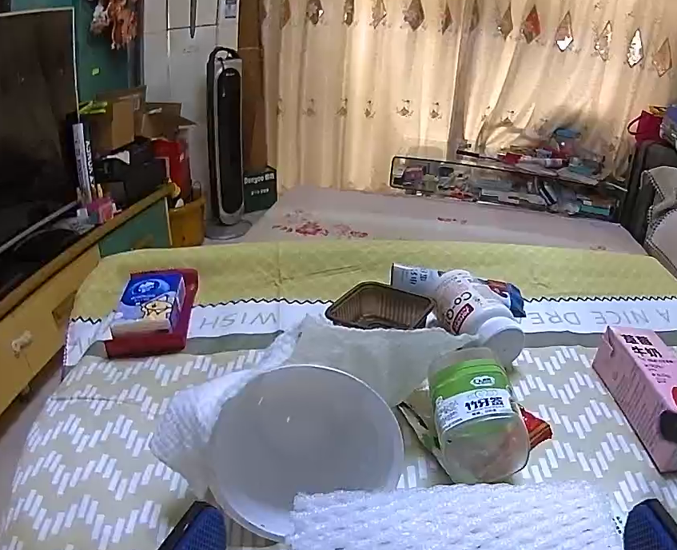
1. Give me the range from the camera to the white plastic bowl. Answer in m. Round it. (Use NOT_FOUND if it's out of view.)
about 0.2 meters
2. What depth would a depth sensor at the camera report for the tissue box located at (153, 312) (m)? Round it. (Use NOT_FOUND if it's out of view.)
about 0.4 meters
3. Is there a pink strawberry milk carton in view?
yes
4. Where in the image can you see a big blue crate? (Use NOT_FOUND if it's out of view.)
NOT_FOUND
